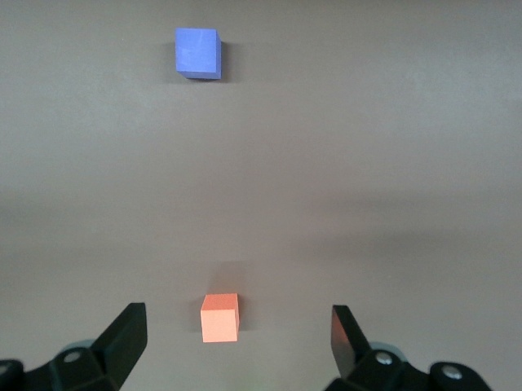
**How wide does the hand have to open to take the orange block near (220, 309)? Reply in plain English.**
Maybe 65 mm.

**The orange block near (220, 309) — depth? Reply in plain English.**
Close to 547 mm.

